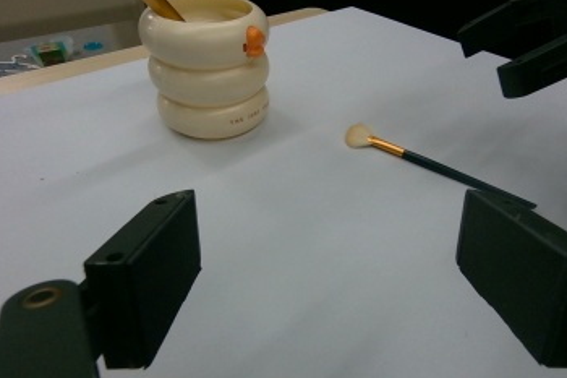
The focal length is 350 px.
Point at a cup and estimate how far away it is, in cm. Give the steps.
Location: (209, 67)
Edge pixels: (148, 66), (268, 66)
Span in the image = 268 − 148 = 120 px
True span ≈ 9.7 cm
Distance from the camera = focal length × true span / span in the image = 350 × 9.7 / 120 = 28.3 cm
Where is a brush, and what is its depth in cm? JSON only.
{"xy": [360, 138], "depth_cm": 32.2}
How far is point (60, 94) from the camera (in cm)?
36.1
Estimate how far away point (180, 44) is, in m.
0.25
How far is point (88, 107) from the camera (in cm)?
34.4
